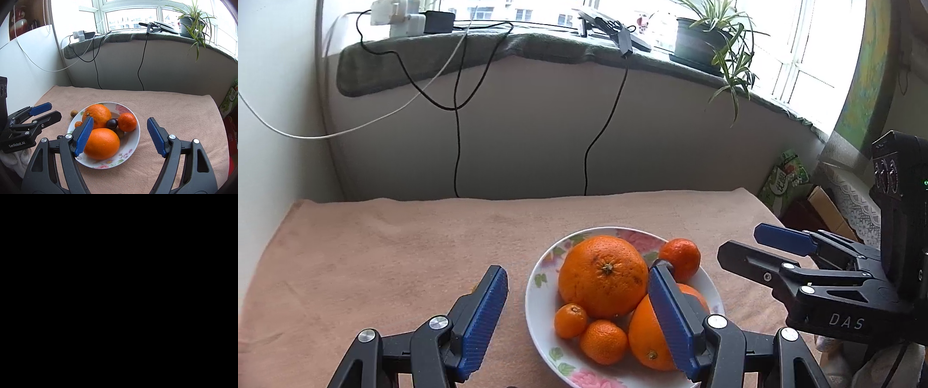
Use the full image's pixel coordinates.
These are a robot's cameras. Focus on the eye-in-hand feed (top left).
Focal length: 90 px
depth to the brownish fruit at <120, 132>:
0.185 metres.
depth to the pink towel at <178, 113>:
0.226 metres.
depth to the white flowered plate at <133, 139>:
0.170 metres.
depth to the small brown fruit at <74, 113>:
0.258 metres.
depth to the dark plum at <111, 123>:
0.181 metres.
